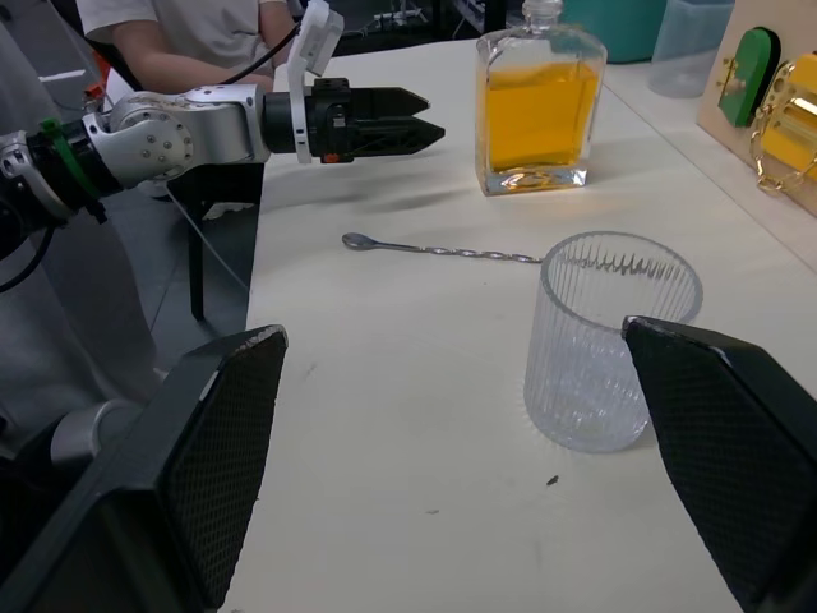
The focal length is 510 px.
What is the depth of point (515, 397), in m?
0.29
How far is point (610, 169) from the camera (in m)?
0.45
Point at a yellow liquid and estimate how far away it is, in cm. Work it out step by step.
Location: (538, 107)
Edge pixels: (485, 121), (590, 112)
Size in pixels = √((590 − 485)² + (121 − 112)²) = 105 px
Real size ≈ 8.5 cm
Depth = focal length × real size ÷ size in pixels = 510 × 8.5 ÷ 105 = 41.3 cm
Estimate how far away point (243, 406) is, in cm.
7.8
